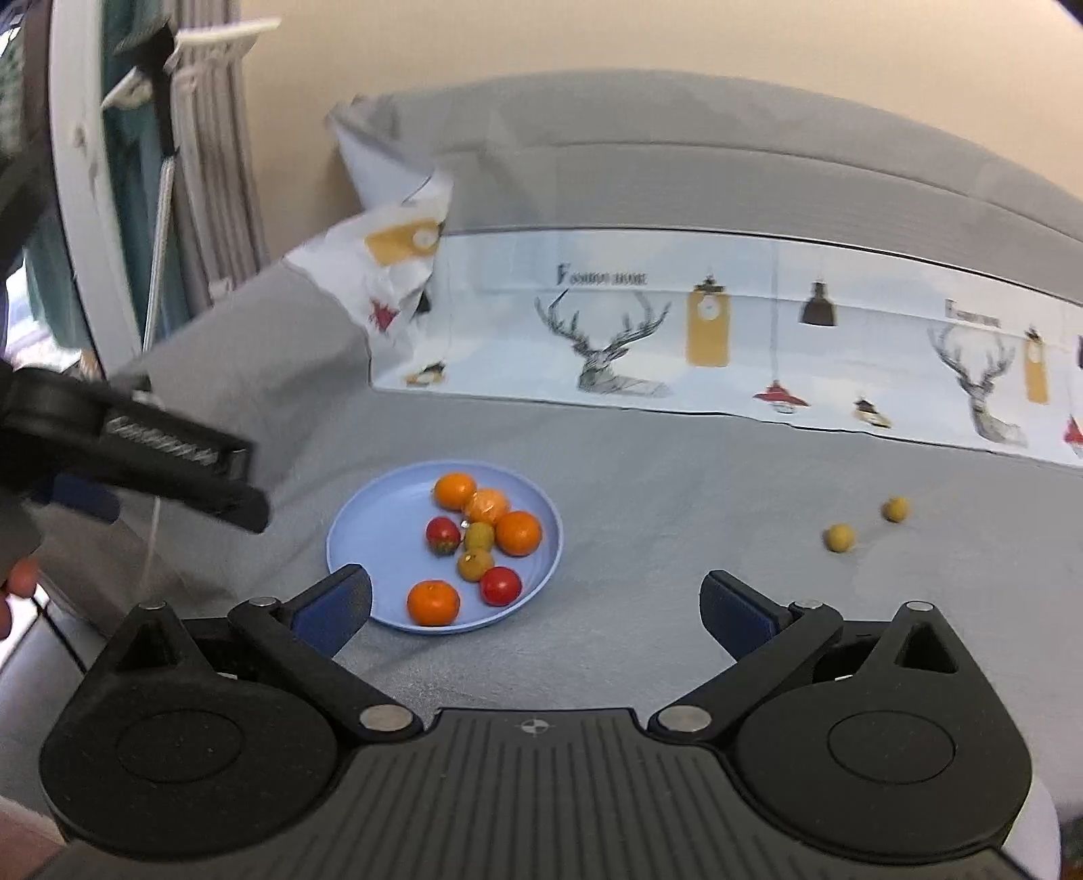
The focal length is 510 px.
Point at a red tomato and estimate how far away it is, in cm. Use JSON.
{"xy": [501, 585], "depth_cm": 37.0}
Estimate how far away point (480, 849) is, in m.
0.037
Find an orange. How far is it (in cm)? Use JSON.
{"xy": [516, 530], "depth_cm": 41.2}
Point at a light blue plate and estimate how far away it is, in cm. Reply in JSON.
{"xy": [378, 533], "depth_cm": 43.4}
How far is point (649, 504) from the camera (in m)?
0.472
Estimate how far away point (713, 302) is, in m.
0.661
